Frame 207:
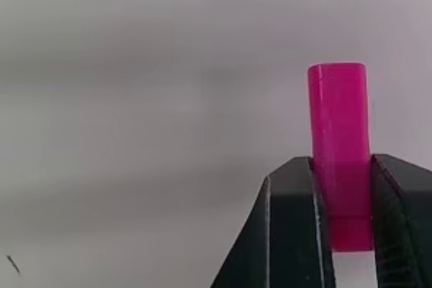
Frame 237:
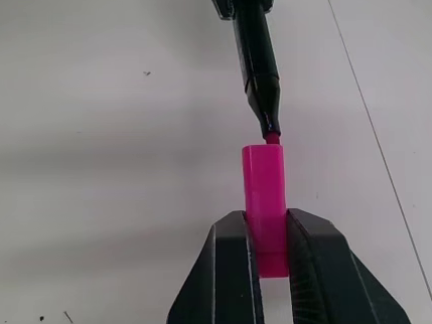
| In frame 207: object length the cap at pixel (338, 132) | 3.3 centimetres |
